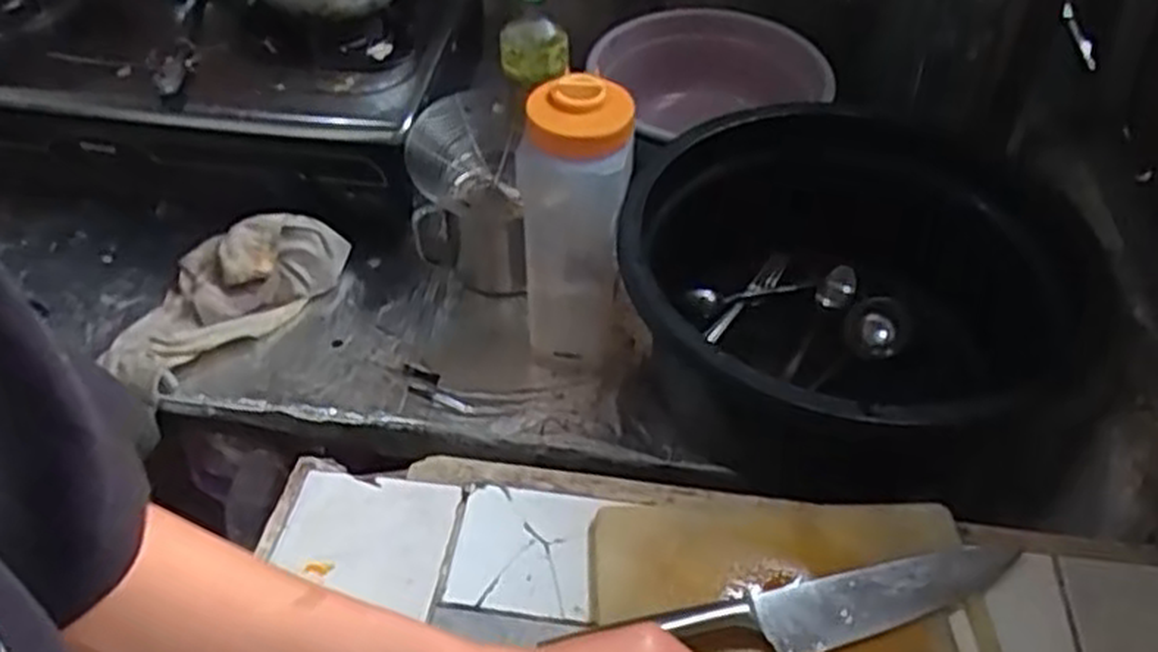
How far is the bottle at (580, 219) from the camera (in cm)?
89.2
